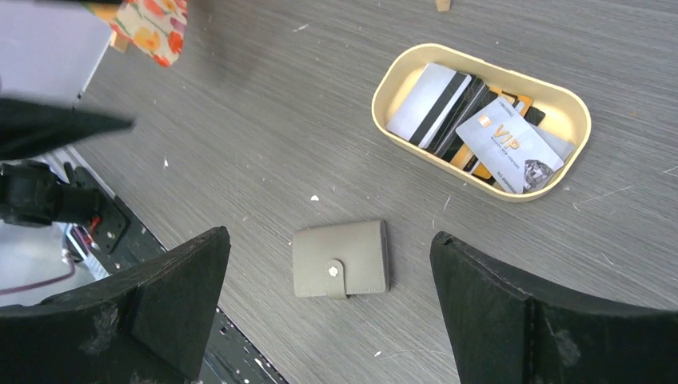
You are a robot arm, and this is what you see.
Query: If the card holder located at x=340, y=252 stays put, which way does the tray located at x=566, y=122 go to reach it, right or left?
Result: Left
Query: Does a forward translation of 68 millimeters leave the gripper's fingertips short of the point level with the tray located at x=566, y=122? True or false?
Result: True
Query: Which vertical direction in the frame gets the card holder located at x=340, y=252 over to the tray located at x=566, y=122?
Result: Up
